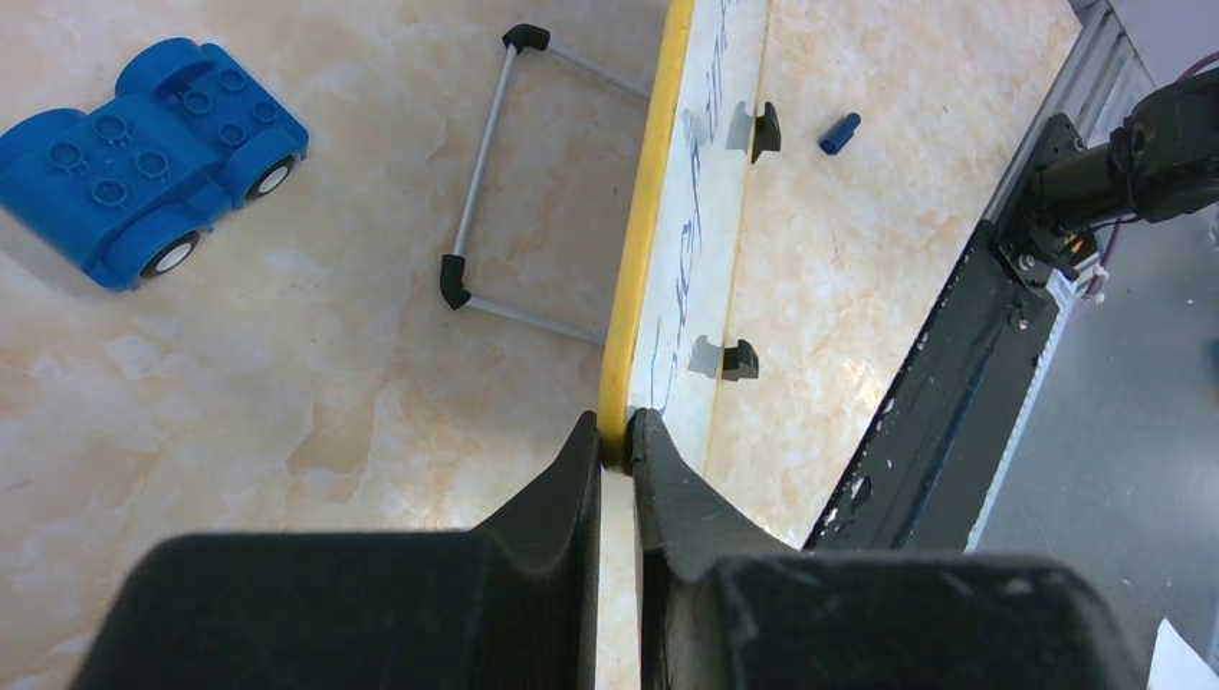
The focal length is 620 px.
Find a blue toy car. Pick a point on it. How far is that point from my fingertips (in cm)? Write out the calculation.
Where the fingertips would meet: pixel (619, 426), depth: about 14.9 cm
Blue toy car: pixel (124, 176), depth: about 20.9 cm
Ahead = object depth - fingertip depth = 20.9 - 14.9 = 6.0 cm
Right of the fingertips: about -16.9 cm
Down from the fingertips: about -7.7 cm
Distance = sqrt(ahead^2 + right^2 + down^2) = sqrt(6.0^2 + (-16.9)^2 + (-7.7)^2) = 19.5 cm
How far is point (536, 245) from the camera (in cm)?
31.7
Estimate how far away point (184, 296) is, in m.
0.244
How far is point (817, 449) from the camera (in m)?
0.395
